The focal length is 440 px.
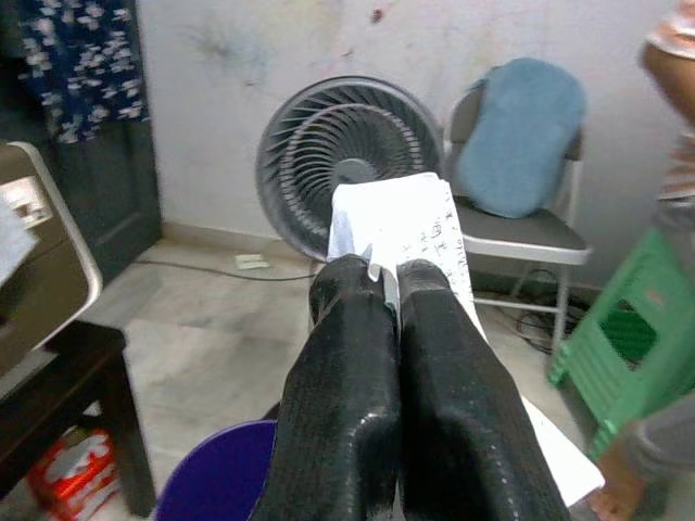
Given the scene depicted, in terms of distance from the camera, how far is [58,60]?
3.091 feet

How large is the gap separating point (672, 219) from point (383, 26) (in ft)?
2.934

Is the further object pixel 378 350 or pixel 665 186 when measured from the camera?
pixel 665 186

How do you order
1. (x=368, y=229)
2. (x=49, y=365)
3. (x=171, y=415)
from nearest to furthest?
(x=368, y=229), (x=49, y=365), (x=171, y=415)

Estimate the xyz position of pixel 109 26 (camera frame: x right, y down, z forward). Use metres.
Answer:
(-0.600, -0.586, 1.125)

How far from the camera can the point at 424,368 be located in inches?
2.48

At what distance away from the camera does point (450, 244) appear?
0.404ft

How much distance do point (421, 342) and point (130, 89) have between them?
4.480ft

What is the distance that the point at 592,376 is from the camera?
3.397ft

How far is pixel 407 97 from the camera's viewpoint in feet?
1.823

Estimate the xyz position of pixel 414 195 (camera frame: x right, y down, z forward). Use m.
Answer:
(0.019, -0.017, 0.121)

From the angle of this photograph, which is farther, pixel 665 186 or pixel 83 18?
pixel 83 18

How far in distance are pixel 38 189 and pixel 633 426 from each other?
1.033m

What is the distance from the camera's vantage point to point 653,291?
921mm

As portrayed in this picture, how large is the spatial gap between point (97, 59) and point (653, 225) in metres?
1.367

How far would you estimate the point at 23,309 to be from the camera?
17.86 inches

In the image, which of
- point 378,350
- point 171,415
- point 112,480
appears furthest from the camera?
point 171,415

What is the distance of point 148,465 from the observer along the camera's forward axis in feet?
2.606

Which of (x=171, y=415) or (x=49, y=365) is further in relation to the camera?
(x=171, y=415)

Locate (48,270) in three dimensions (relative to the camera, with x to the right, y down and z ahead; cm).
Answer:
(-32.7, 1.5, 48.8)

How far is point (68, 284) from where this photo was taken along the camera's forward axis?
516 millimetres

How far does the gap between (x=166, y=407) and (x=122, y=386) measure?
36.4cm

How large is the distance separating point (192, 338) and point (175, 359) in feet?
0.290
